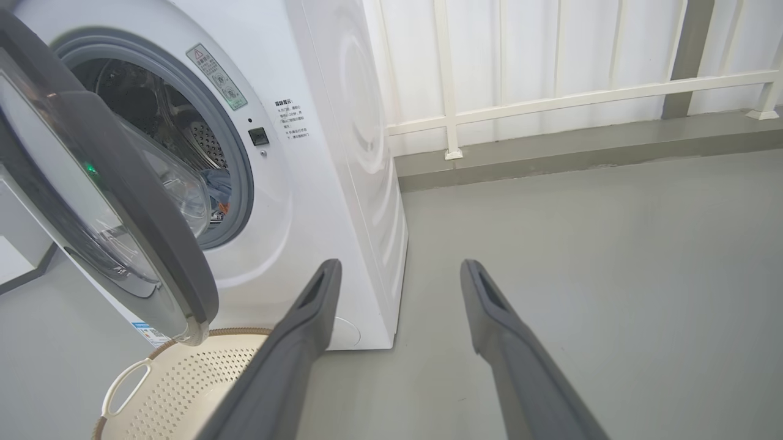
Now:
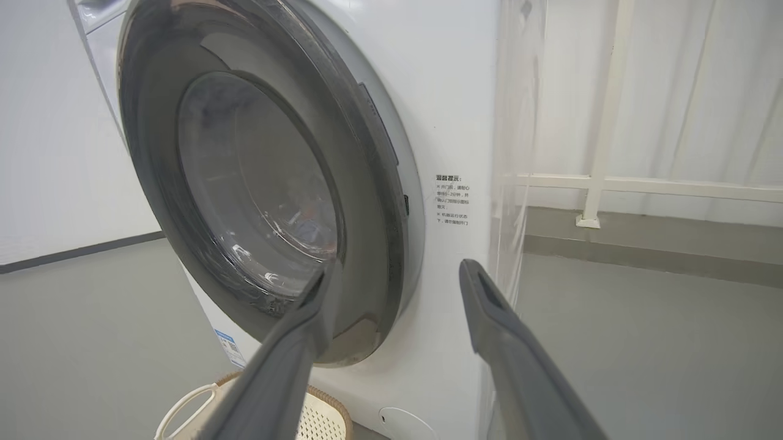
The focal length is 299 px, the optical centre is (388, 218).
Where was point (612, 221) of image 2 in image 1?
[473, 150]
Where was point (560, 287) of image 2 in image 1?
[441, 208]
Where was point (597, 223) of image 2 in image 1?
[460, 154]
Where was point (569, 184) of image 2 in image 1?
[433, 125]
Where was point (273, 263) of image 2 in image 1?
hidden
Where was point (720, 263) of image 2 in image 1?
[549, 161]
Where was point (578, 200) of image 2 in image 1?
[444, 139]
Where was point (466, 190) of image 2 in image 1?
[299, 109]
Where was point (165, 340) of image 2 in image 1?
[80, 362]
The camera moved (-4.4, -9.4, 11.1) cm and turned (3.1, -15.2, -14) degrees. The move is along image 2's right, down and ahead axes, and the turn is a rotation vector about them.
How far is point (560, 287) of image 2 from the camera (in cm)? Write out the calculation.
In image 1: (441, 208)
Lens distortion: small
Without the rotation = (441, 208) rotated by (-3.1, 15.2, 14) degrees = (527, 249)
Shift in y = 249 - 287 = -38 px
Pixels from centre = 249 - 218 = 31 px
Depth = (focal length · move down - pixels from centre · move ahead) / shift = (299 · (-9.4) - 31 · 11.1) / (-38) = (-2810.6 - 344.1) / (-38) = -3154.7 / (-38) = 83.0 cm
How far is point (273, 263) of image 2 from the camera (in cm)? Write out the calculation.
In image 1: hidden, so can't triangulate
Estimated depth ≈ 48.0 cm
